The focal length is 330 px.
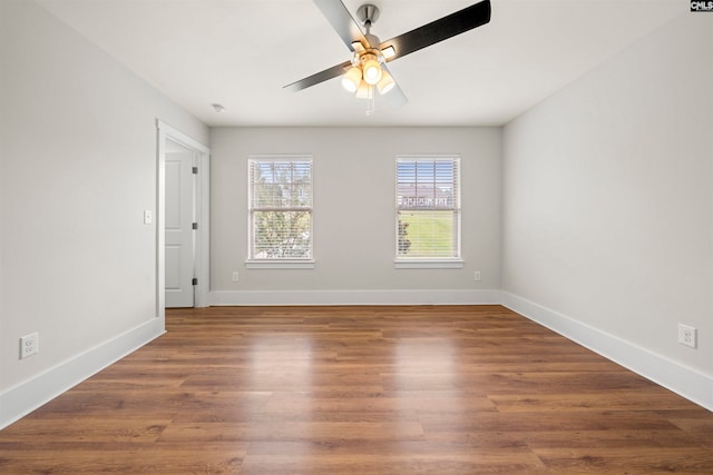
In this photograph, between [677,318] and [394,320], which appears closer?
[677,318]

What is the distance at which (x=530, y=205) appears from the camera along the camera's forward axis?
3924 millimetres

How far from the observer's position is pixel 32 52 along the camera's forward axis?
6.56 feet

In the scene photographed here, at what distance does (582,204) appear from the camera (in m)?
3.05

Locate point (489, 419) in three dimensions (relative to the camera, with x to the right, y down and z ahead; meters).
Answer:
(0.73, 1.00, 1.79)

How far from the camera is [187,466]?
1.43 m

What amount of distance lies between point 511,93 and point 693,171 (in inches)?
72.5

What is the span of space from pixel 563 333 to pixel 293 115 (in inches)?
152

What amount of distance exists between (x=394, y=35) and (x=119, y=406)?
3.03m

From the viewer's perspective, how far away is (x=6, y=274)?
1.82 m

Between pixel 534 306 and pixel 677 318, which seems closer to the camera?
pixel 677 318

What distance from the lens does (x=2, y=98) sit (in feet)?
5.95

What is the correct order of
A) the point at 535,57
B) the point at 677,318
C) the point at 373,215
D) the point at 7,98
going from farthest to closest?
the point at 373,215 → the point at 535,57 → the point at 677,318 → the point at 7,98

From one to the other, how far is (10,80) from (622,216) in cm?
420

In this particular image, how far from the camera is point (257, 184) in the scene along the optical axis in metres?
4.64

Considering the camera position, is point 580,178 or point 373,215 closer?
point 580,178

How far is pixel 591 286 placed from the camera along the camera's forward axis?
2941 mm

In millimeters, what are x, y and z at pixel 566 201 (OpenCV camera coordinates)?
(2101, -357, 3279)

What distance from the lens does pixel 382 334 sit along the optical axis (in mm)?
3305

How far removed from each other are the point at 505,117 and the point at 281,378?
4.00 m

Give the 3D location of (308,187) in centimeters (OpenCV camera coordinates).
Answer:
(-68, -71, 462)

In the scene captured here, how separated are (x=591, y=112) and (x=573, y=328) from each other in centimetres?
200

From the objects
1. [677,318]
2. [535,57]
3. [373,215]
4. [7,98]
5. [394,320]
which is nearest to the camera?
[7,98]
